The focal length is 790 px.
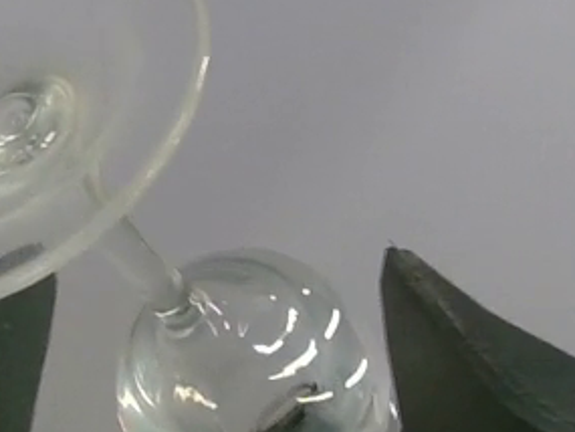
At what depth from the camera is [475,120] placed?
2.154ft

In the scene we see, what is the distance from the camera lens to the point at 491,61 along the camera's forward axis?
648 millimetres

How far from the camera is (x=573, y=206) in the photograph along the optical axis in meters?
0.661

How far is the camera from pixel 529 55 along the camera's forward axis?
64.4 cm

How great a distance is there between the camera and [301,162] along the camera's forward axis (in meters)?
0.676

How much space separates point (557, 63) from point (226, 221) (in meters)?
0.305

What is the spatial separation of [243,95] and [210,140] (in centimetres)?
4.8

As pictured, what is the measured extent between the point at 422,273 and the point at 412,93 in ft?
1.801

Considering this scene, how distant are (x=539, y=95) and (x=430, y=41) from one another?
0.099 metres

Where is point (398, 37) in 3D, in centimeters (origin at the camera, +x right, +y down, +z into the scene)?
(9.1, -14.8, 65.2)

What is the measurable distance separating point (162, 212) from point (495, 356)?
61.9 centimetres

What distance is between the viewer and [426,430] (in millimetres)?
115

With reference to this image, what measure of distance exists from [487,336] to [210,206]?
1.960 feet

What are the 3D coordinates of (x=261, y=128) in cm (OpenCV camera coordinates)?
(-2.3, -7.5, 67.4)

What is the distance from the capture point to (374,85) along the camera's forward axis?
66.0 cm

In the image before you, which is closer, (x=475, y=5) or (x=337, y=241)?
(x=475, y=5)

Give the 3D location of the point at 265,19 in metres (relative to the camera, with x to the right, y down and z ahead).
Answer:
(-0.019, -0.166, 0.659)

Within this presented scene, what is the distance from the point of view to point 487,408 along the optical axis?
0.085 metres

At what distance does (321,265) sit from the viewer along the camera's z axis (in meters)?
0.690
